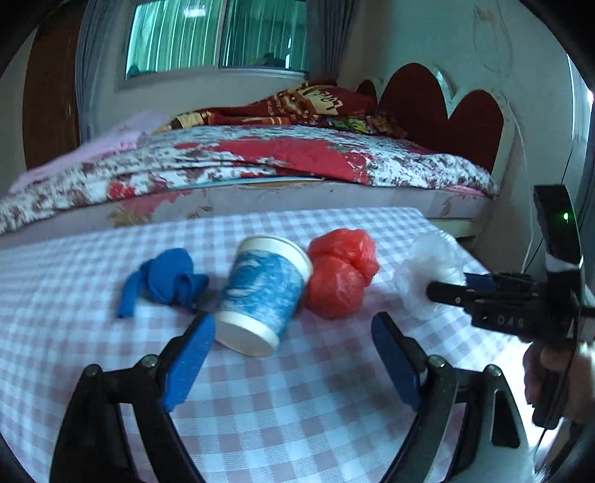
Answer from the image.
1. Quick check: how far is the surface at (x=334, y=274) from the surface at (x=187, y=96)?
The segment joining the surface at (x=334, y=274) and the surface at (x=187, y=96) has a length of 179.3 cm.
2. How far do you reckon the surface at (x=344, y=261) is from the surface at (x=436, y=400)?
The Euclidean distance from the surface at (x=344, y=261) to the surface at (x=436, y=400) measures 16.0 cm.
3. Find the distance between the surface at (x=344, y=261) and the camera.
Relative to the camera, the surface at (x=344, y=261) sits at a depth of 20.5 cm.
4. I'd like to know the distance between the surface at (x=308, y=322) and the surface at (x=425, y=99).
The straight-line distance between the surface at (x=308, y=322) and the surface at (x=425, y=99) is 142.5 cm.
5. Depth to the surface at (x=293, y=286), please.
The surface at (x=293, y=286) appears at a camera distance of 17.8 cm.
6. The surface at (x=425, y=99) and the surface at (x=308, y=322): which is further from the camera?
Between the surface at (x=425, y=99) and the surface at (x=308, y=322), the object deeper in the scene is the surface at (x=425, y=99).
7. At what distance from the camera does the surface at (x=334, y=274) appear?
The surface at (x=334, y=274) sits 19.5 cm from the camera.
